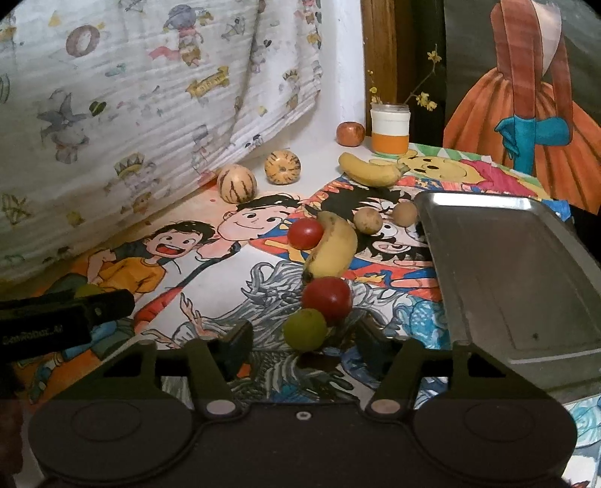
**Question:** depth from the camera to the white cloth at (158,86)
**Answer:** 228 millimetres

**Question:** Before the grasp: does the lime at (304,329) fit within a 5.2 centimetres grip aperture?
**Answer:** yep

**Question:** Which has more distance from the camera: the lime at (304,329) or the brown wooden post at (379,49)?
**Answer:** the brown wooden post

